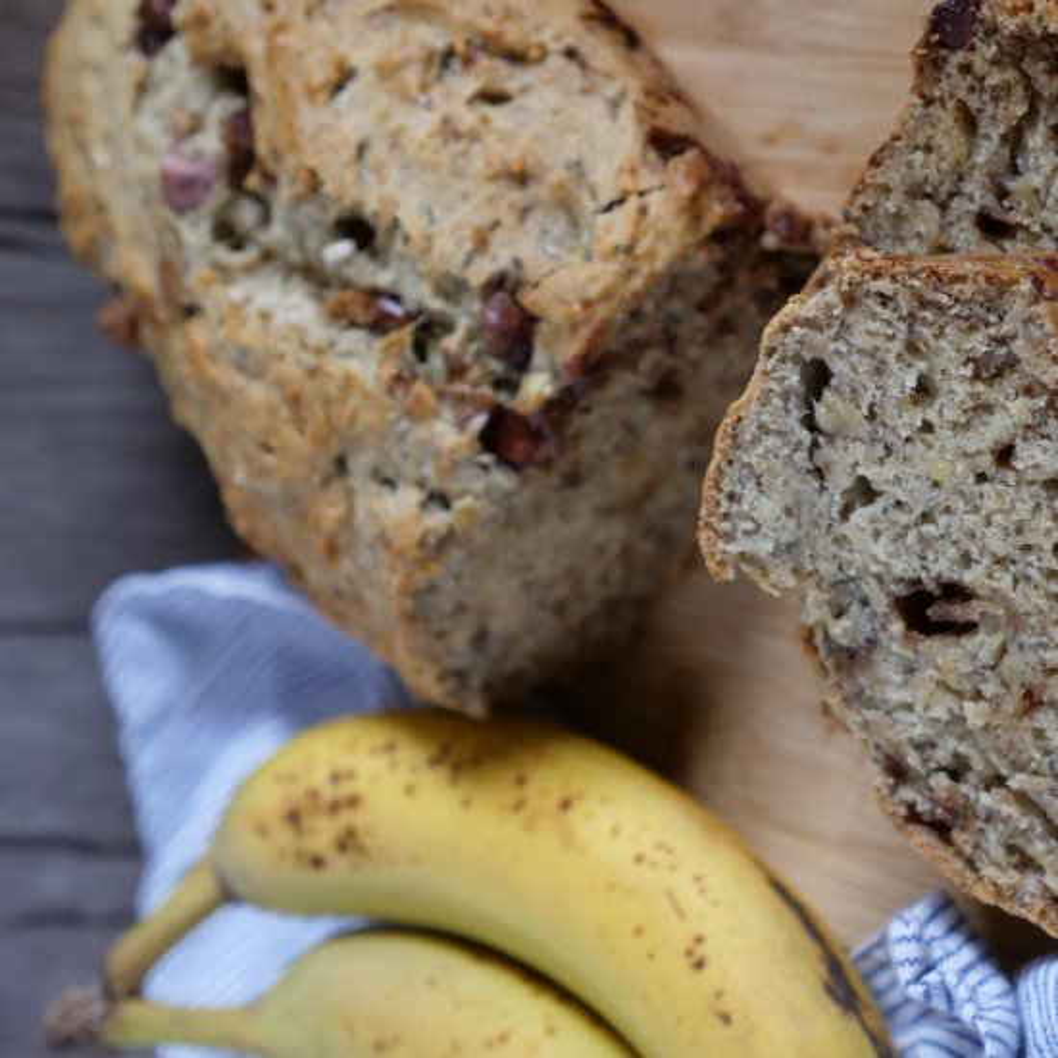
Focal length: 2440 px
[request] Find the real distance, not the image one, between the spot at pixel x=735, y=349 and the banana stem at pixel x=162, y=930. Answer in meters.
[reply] approx. 0.161 meters
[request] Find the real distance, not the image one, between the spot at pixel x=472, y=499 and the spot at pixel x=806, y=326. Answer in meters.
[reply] approx. 0.079 meters
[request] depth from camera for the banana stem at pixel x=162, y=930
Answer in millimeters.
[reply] approx. 479 millimeters
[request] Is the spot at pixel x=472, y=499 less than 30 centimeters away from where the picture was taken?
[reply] nope
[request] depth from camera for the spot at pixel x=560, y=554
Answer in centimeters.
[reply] approx. 44.6 centimeters
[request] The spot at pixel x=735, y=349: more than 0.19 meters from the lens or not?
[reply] yep
